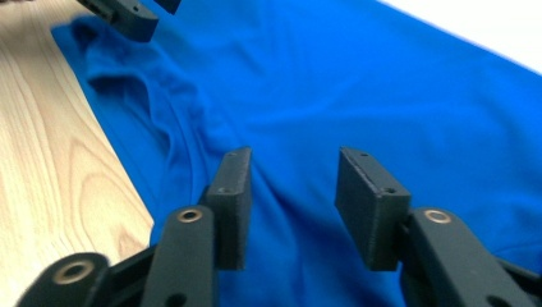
Input: Give me the range from the camera to the blue cloth located at (x=384, y=90). (Unit: cm)
Output: 16.0cm
Input: Please report the distance between the lens and the spot at pixel (x=248, y=86). (Unit: cm)
Output: 17.1cm
Input: For this image, is the spot at pixel (x=225, y=142) less than 9cm away from the camera?
Output: no
Input: How far is it from the blue cloth located at (x=384, y=90) over to the spot at pixel (x=225, y=142), in cm?
Output: 9.5cm
Input: Find the distance between the spot at pixel (x=309, y=255) and the camera. (Unit: cm)
Output: 11.6cm
